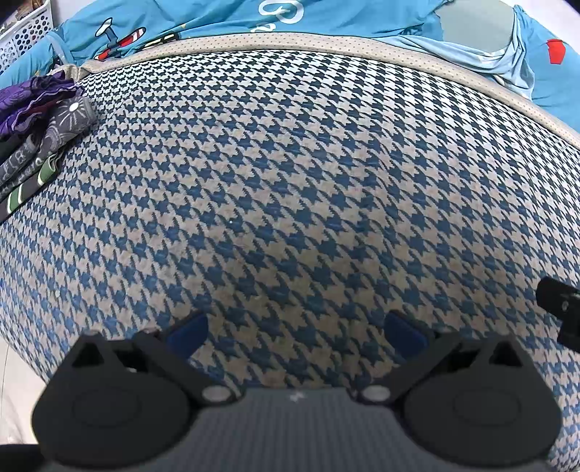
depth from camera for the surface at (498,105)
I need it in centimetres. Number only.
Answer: 27.1
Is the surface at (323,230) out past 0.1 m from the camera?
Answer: yes
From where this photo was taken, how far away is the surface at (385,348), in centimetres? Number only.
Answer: 16.4
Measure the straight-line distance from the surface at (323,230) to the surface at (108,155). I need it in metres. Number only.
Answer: 0.271
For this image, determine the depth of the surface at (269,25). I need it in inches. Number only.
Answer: 12.5
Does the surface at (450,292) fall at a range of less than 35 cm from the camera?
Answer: yes
